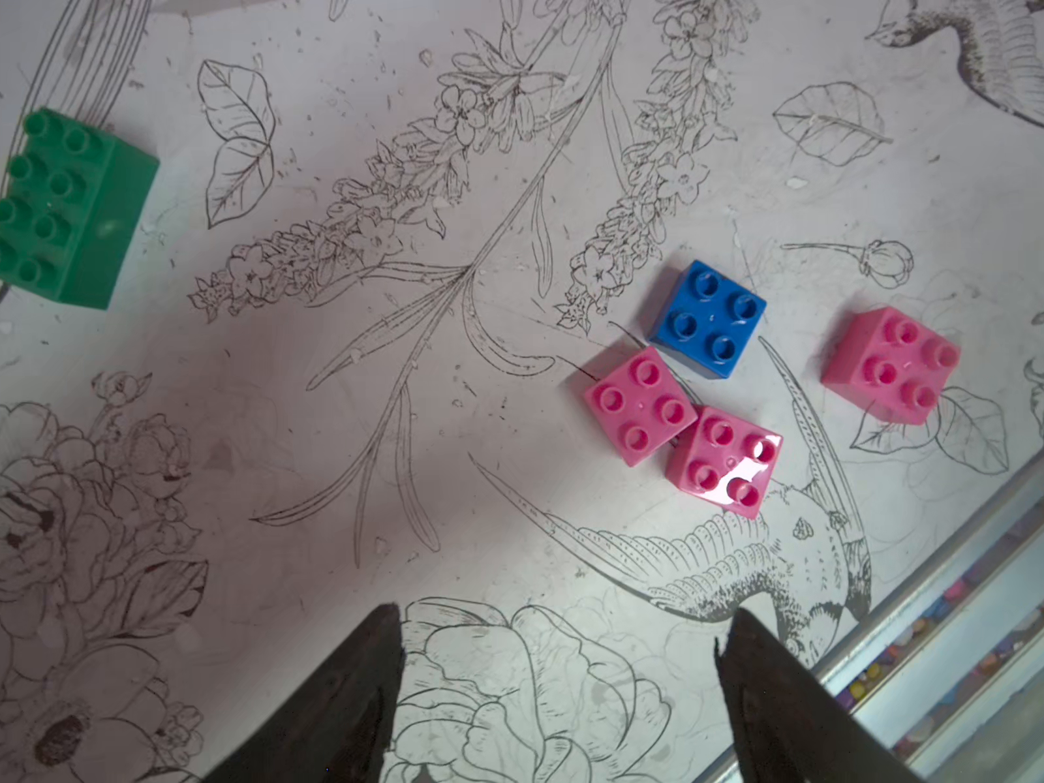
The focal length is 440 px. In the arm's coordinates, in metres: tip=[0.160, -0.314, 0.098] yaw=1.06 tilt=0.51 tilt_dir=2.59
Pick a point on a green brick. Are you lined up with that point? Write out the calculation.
Green brick: pixel (65, 213)
Going straight down, the gripper lands at: (560, 523)
Error right in the picture ≈ -0.184 m
Error up in the picture ≈ 0.114 m
Picture right, in the arm's axes = (cos(yaw), sin(yaw)) = (cos(1.06), sin(1.06)) = (0.489, 0.872)
Picture up, in the arm's axes = (-sin(yaw), cos(yaw)) = (-0.872, 0.489)
Move = error right × picture right + error up × picture up = -0.184 × (0.489, 0.872) + 0.114 × (-0.872, 0.489) = (-0.189, -0.105) m
Goal = tip + move = (0.160, -0.314) + (-0.189, -0.105) = (-0.029, -0.419) m
Distance to move = √((-0.189)² + (-0.105)²) = 0.216 m
Lined up (within 0.02 m)? 0.216 ≥ 0.02, so no
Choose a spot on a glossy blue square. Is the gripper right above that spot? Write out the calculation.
Glossy blue square: pixel (709, 319)
Going straight down, the gripper lands at: (560, 523)
Error right in the picture ≈ 0.057 m
Error up in the picture ≈ 0.077 m
Picture right, in the arm's axes = (cos(yaw), sin(yaw)) = (cos(1.06), sin(1.06)) = (0.489, 0.872)
Picture up, in the arm's axes = (-sin(yaw), cos(yaw)) = (-0.872, 0.489)
Move = error right × picture right + error up × picture up = 0.057 × (0.489, 0.872) + 0.077 × (-0.872, 0.489) = (-0.039, 0.087) m
Goal = tip + move = (0.160, -0.314) + (-0.039, 0.087) = (0.121, -0.227) m
Distance to move = √((-0.039)² + 0.087²) = 0.095 m
Lined up (within 0.02 m)? 0.095 ≥ 0.02, so no
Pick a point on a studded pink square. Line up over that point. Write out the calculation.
Studded pink square: pixel (722, 463)
Going straight down, the gripper lands at: (560, 523)
Error right in the picture ≈ 0.063 m
Error up in the picture ≈ 0.024 m
Picture right, in the arm's axes = (cos(yaw), sin(yaw)) = (cos(1.06), sin(1.06)) = (0.489, 0.872)
Picture up, in the arm's axes = (-sin(yaw), cos(yaw)) = (-0.872, 0.489)
Move = error right × picture right + error up × picture up = 0.063 × (0.489, 0.872) + 0.024 × (-0.872, 0.489) = (0.010, 0.067) m
Goal = tip + move = (0.160, -0.314) + (0.010, 0.067) = (0.170, -0.247) m
Distance to move = √(0.010² + 0.067²) = 0.068 m
Lined up to begin with (within 0.02 m)? 0.068 ≥ 0.02, so no
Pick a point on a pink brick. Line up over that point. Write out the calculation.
Pink brick: pixel (892, 365)
Going straight down, the gripper lands at: (560, 523)
Error right in the picture ≈ 0.123 m
Error up in the picture ≈ 0.060 m
Picture right, in the arm's axes = (cos(yaw), sin(yaw)) = (cos(1.06), sin(1.06)) = (0.489, 0.872)
Picture up, in the arm's axes = (-sin(yaw), cos(yaw)) = (-0.872, 0.489)
Move = error right × picture right + error up × picture up = 0.123 × (0.489, 0.872) + 0.060 × (-0.872, 0.489) = (0.008, 0.137) m
Goal = tip + move = (0.160, -0.314) + (0.008, 0.137) = (0.168, -0.177) m
Distance to move = √(0.008² + 0.137²) = 0.137 m
Lined up to begin with (within 0.02 m)? 0.137 ≥ 0.02, so no
